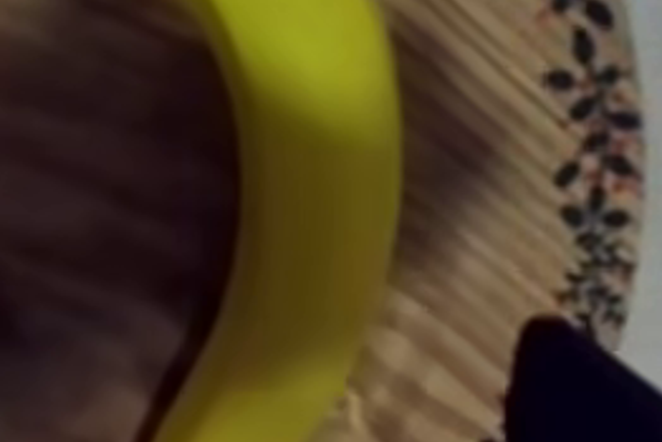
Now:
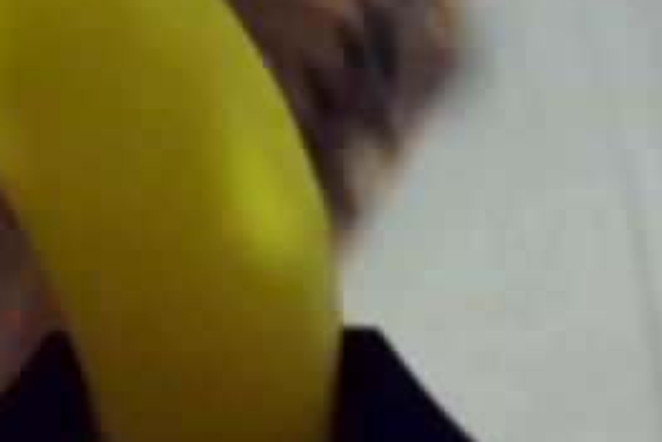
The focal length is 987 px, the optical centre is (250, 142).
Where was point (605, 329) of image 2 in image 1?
out of view
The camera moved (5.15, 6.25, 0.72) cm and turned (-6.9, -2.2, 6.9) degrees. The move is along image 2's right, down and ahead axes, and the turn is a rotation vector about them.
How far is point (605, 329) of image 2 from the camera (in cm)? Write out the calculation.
Same point in image 1: out of view, so can't triangulate
Estimated depth ≈ 27.2 cm
